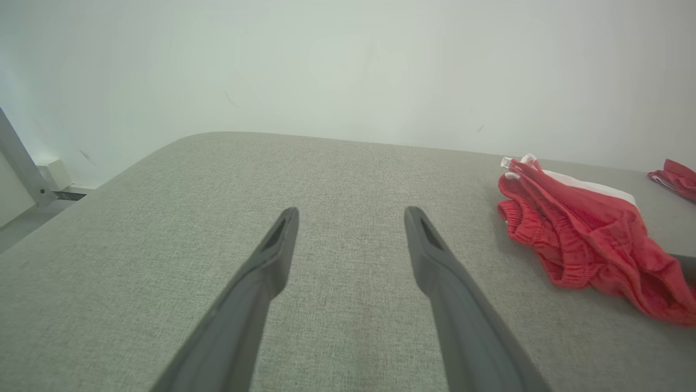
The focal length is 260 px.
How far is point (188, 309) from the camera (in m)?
0.191
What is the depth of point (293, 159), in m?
0.382
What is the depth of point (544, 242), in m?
0.218
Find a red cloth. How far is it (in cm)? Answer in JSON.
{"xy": [580, 226], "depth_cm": 19.8}
